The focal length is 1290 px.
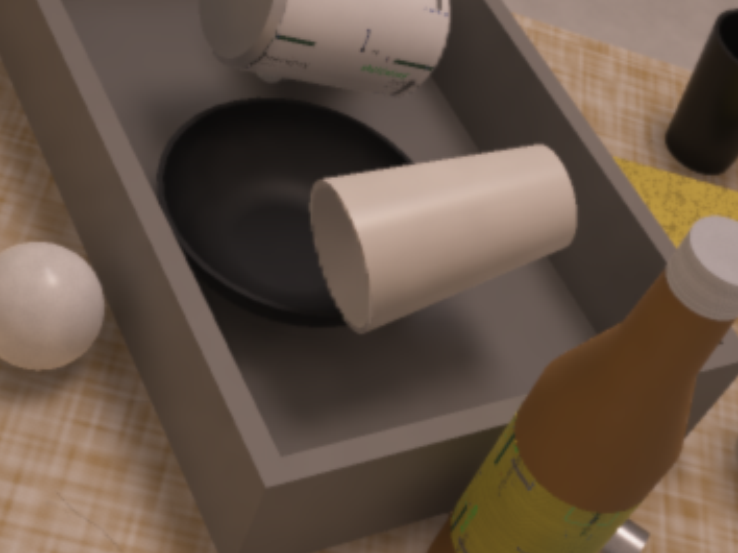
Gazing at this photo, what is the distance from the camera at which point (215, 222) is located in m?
0.671

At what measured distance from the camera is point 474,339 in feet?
2.214

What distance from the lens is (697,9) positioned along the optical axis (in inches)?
88.35

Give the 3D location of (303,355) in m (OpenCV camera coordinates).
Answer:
(-0.032, 0.039, 0.636)

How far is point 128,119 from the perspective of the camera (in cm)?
70.7

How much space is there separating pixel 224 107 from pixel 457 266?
0.172m

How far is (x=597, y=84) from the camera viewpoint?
2.803ft

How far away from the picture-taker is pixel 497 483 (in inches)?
19.91

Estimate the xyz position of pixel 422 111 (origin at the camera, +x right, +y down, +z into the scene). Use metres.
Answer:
(0.032, -0.097, 0.782)

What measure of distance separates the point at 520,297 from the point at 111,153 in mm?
239

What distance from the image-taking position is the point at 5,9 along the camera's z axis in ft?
2.262

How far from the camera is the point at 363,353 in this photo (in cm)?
64.7

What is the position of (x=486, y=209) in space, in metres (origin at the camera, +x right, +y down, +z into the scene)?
(0.052, -0.029, 0.576)

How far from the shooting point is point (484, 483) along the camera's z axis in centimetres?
51.7
